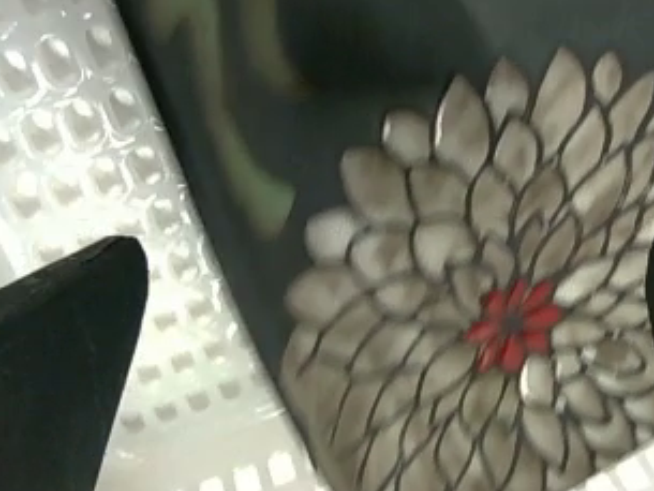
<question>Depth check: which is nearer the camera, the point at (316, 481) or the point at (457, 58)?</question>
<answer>The point at (457, 58).</answer>
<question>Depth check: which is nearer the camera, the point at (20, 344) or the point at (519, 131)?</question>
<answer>The point at (20, 344).</answer>
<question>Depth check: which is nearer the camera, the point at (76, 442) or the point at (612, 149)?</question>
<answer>The point at (76, 442).</answer>
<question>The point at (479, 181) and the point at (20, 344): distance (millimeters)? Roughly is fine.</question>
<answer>Straight line: 96 millimetres.</answer>
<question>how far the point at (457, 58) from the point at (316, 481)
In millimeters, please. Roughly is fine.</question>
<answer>It comes to 146 millimetres.</answer>
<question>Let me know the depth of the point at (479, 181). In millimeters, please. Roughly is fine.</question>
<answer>Depth: 173 millimetres.</answer>
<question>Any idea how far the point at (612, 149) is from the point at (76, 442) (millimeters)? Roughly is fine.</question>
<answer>approx 121 millimetres</answer>
